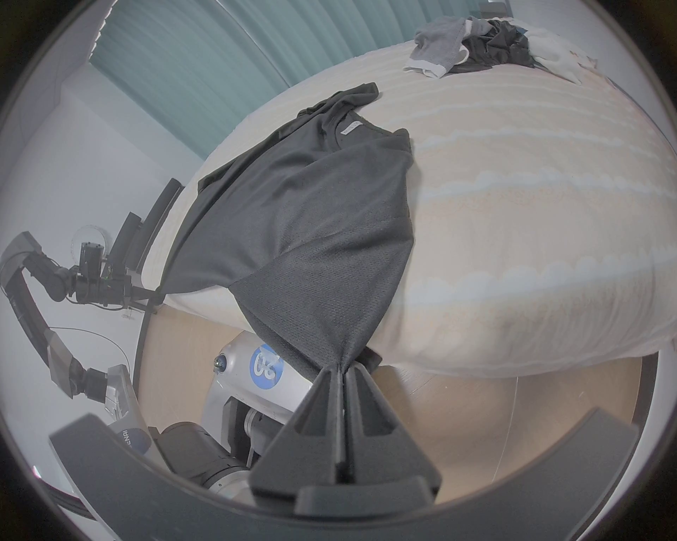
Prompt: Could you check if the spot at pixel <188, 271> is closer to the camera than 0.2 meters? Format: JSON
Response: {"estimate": false}

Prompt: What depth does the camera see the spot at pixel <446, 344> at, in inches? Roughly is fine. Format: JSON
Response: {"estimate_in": 4}

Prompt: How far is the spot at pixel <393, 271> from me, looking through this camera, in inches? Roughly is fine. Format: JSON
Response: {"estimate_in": 4}

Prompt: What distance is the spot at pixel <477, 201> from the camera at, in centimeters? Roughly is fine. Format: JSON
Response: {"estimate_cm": 11}

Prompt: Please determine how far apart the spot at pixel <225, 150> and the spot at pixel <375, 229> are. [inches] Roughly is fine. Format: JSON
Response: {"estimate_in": 37}

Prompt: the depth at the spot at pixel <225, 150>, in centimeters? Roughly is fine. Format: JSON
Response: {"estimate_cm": 67}

